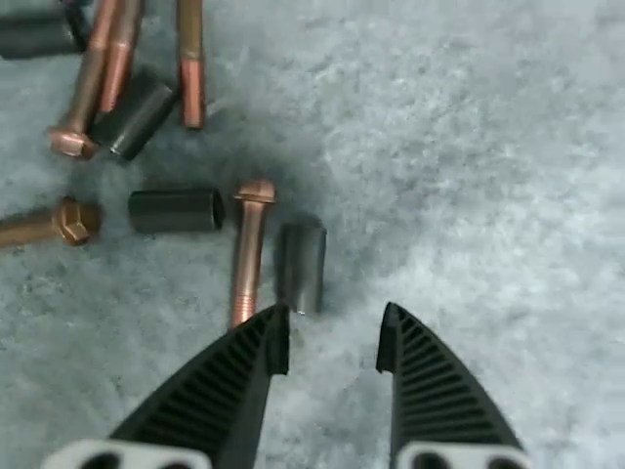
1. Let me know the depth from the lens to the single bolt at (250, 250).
7.1 inches
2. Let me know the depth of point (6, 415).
7.5 inches
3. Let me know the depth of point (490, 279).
7.2 inches
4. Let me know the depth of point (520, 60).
7.4 inches
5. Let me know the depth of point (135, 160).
7.6 inches
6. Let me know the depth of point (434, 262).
7.2 inches
